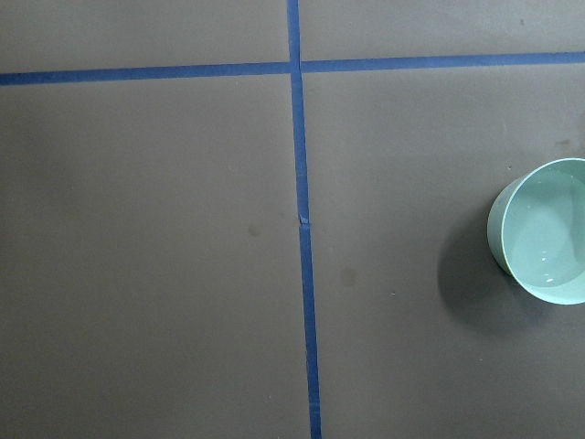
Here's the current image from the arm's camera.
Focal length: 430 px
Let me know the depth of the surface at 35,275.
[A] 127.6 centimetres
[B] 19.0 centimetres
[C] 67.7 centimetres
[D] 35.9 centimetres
[D]
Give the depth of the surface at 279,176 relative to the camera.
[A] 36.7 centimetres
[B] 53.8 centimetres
[A]
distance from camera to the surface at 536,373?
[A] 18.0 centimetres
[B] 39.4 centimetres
[B]
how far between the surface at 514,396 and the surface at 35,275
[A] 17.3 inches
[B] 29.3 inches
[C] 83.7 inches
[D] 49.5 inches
[A]
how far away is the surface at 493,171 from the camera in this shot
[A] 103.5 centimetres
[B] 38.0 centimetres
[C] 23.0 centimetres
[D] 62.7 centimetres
[B]
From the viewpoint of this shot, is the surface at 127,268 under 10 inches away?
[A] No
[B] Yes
[A]
